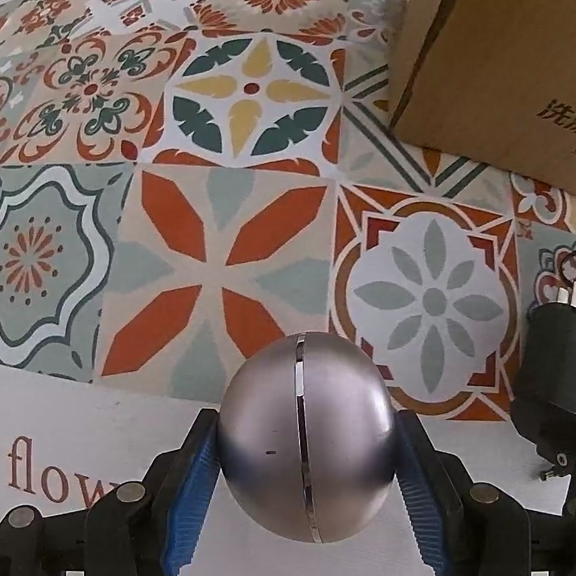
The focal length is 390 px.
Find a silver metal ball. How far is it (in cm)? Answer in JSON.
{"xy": [305, 414], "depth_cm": 9.7}
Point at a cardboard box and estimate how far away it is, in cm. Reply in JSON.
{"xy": [564, 49], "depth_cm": 8.6}
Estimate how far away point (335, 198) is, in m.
0.161
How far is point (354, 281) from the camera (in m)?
0.155
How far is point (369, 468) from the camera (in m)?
0.098
